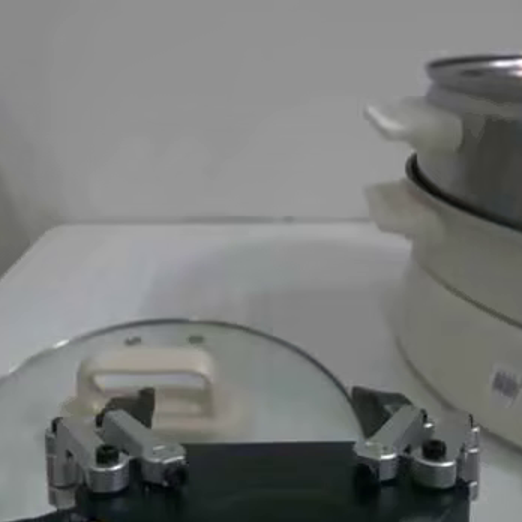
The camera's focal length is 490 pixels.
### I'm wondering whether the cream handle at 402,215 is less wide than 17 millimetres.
no

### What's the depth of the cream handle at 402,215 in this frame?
Somewhere near 325 millimetres.

